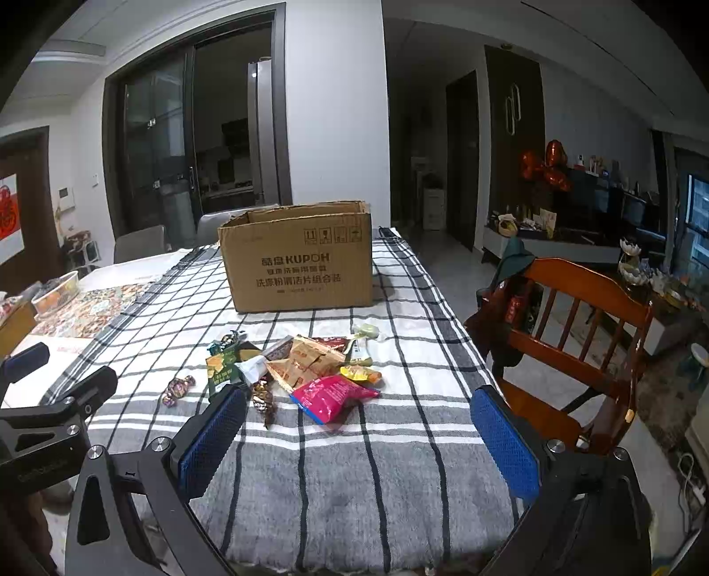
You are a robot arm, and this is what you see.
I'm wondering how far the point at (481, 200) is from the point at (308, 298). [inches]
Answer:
105
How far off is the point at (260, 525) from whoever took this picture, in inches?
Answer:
6
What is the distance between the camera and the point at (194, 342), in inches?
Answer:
15
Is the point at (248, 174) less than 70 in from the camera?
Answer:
no
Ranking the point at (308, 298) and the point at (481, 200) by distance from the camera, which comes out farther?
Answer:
point at (481, 200)
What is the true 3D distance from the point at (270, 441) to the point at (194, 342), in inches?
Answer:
9
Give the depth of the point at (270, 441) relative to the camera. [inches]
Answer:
9
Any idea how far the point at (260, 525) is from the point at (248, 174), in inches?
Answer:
158
